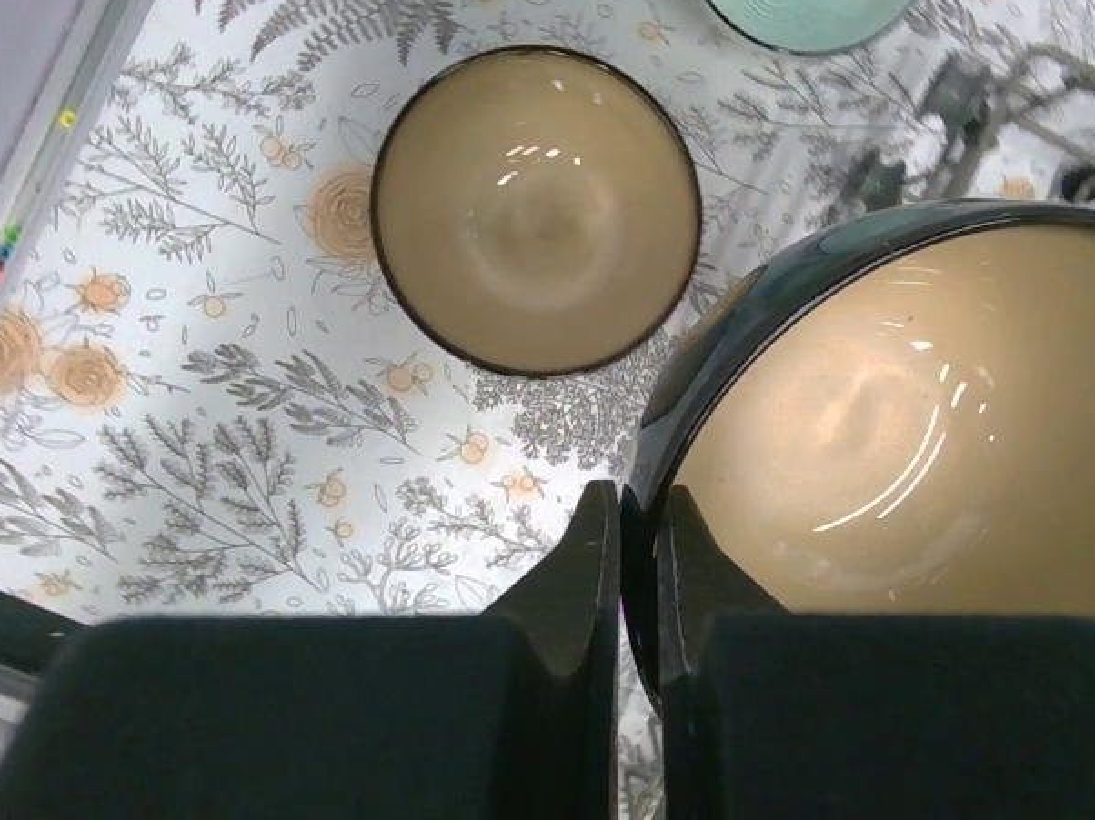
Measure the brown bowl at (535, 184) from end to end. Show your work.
Actual size ~ 12.3 cm
Endpoints: (373, 210), (699, 210)
Apparent size = 699 - 373 = 326 px
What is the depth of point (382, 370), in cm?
36.6
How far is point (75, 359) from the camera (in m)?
0.35
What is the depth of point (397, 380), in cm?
36.7
